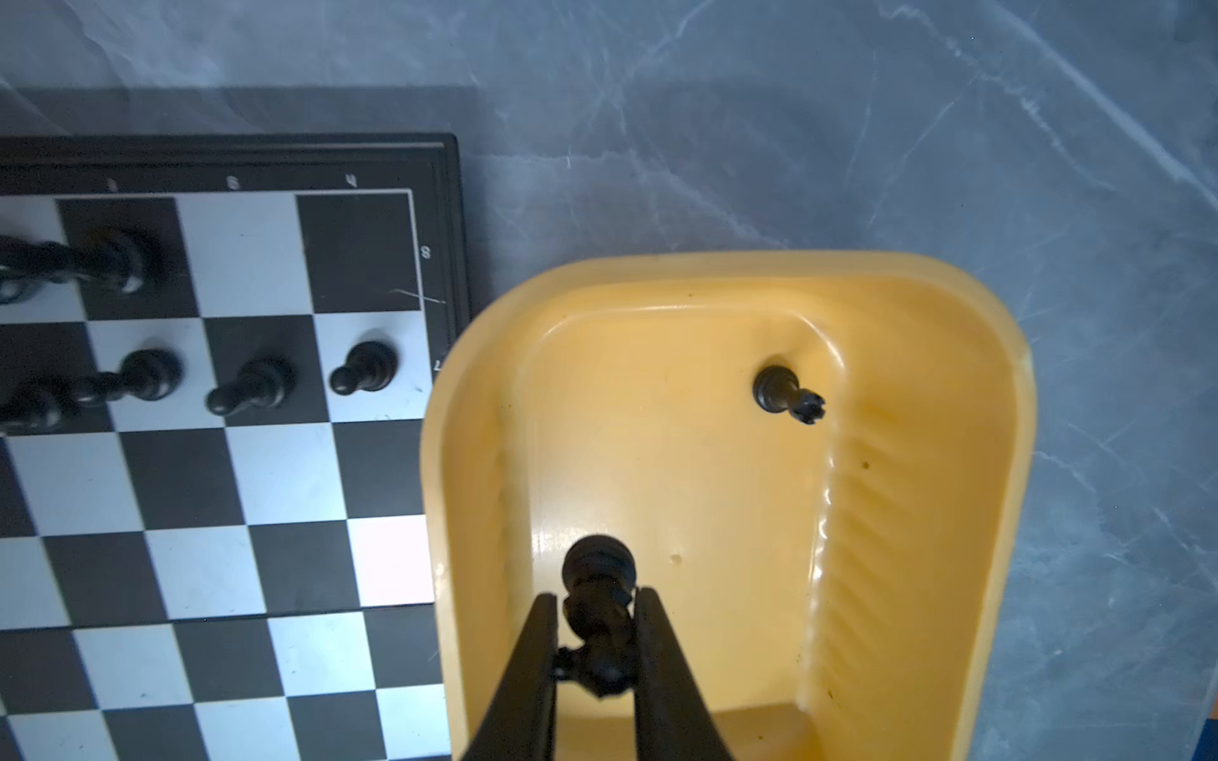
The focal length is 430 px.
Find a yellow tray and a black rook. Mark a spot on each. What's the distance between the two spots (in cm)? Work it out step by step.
Yellow tray: pixel (923, 527), depth ≈ 14.5 cm
Black rook: pixel (786, 392), depth ≈ 15.8 cm
Offset across the image ≈ 5.9 cm
Depth offset = 15.8 - 14.5 = 1.3 cm
Total distance = sqrt(offset across the image^2 + depth offset^2) = sqrt(5.9^2 + 1.3^2) = 6.0 cm
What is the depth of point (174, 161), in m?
0.129
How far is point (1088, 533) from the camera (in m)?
0.204
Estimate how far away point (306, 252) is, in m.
0.138
